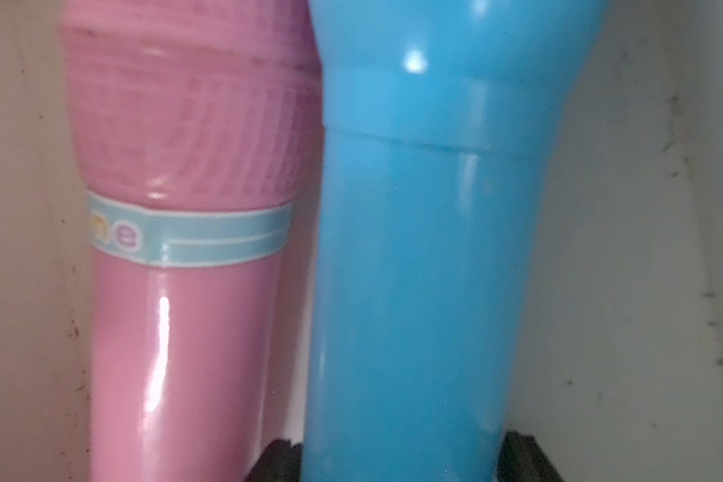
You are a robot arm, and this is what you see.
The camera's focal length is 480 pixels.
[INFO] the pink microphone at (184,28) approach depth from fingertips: 14 mm
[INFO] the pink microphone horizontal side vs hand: left
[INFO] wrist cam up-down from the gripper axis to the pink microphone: 76 mm up
